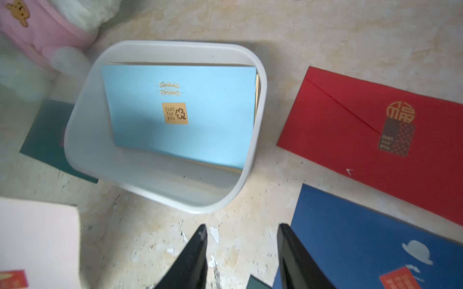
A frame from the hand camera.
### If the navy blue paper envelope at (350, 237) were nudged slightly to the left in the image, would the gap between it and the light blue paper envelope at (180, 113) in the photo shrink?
yes

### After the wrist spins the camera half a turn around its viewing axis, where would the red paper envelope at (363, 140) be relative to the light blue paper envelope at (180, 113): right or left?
left

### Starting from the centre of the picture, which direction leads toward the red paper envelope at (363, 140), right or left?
right

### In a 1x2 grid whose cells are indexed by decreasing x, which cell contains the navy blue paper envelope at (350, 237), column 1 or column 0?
column 0

